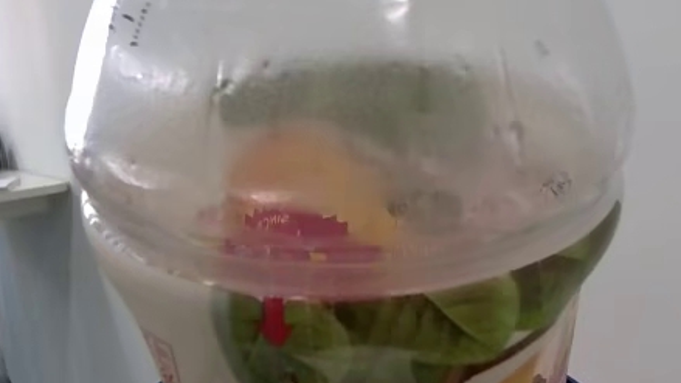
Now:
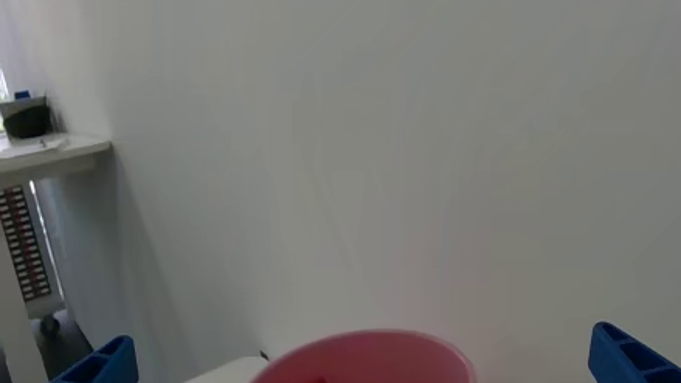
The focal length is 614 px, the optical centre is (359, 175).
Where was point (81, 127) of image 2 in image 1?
[35, 166]
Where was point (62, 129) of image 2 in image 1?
[13, 166]
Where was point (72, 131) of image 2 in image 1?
[24, 169]
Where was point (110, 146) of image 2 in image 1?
[68, 188]
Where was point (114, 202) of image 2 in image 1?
[66, 250]
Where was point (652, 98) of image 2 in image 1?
out of view
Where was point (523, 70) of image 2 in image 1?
[639, 125]
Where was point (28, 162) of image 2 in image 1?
out of view
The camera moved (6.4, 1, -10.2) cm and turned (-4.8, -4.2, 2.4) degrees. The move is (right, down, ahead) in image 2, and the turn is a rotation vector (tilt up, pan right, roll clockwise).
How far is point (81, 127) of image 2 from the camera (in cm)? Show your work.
Match in image 1: (35, 166)
Lens distortion: small
Corrected for the turn = (35, 166) rotated by (4.8, 4.2, -2.4) degrees = (88, 128)
Parallax in x = 88 - 81 = 7 px, too small to triangulate
Estimated depth: about 168.7 cm
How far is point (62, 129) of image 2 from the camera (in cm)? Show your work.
Match in image 1: (13, 166)
Lens distortion: small
Corrected for the turn = (13, 166) rotated by (4.8, 4.2, -2.4) degrees = (68, 129)
Parallax in x = 68 - 62 = 6 px, too small to triangulate
Estimated depth: about 191.5 cm
